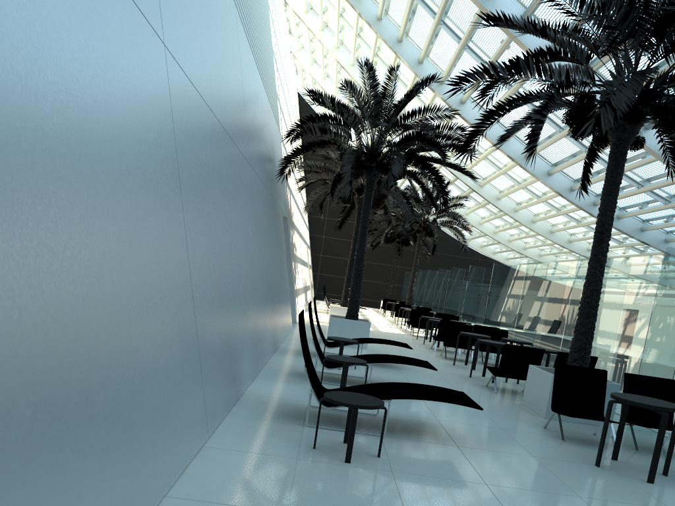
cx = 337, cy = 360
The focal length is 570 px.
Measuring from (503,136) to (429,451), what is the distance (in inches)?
275

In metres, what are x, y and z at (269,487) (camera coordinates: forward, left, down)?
(4.16, 0.49, 0.93)

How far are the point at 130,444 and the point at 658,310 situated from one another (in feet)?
24.9

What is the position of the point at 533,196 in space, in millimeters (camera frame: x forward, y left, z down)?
(22792, -7777, -6477)

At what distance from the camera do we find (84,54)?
299cm

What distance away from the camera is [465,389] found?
9.97 metres

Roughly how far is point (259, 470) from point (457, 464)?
1965 mm

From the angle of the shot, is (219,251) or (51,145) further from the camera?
(219,251)

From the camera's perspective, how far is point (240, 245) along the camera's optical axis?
7847mm

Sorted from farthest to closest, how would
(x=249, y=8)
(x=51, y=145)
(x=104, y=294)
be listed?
1. (x=249, y=8)
2. (x=104, y=294)
3. (x=51, y=145)

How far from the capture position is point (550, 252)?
30487 mm

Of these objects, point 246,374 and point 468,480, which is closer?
point 468,480

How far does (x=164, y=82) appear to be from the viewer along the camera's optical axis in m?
4.54

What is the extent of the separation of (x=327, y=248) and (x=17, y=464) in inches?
1460

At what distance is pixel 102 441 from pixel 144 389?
27.5 inches

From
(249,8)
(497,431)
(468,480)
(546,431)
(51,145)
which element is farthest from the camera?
(249,8)

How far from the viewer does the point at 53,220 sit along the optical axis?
2.51m

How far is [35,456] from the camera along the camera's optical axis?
222 cm

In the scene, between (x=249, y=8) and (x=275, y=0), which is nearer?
(x=249, y=8)

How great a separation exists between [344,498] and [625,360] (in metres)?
7.30

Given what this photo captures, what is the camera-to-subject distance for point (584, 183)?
33.5 feet

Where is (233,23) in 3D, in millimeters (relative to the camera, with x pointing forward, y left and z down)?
(8817, 1603, -5165)

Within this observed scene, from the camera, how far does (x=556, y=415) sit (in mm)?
8306
